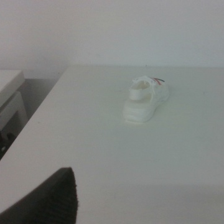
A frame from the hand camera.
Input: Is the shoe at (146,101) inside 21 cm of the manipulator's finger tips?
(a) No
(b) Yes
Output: a
